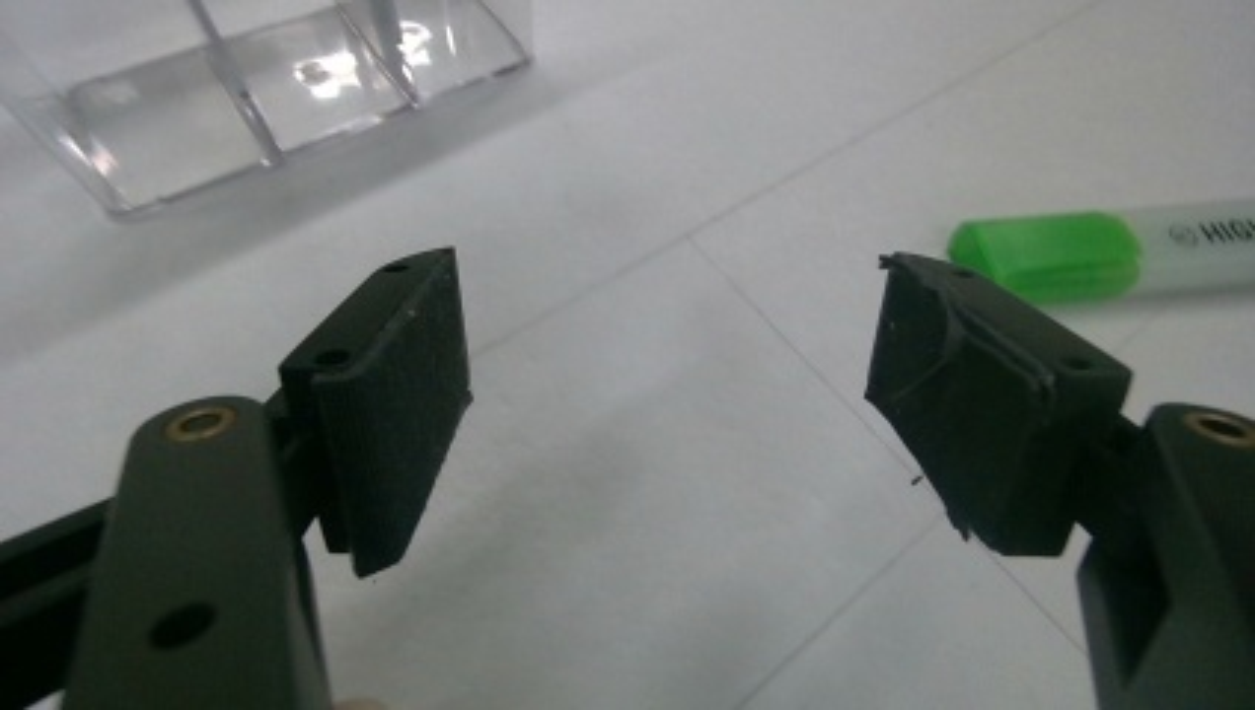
What gripper opening do I need for the green cap at column 1061, row 258?
Answer: 2.2 centimetres.
Guess how far the green cap at column 1061, row 258 is from the lens.
Answer: 15.7 centimetres.
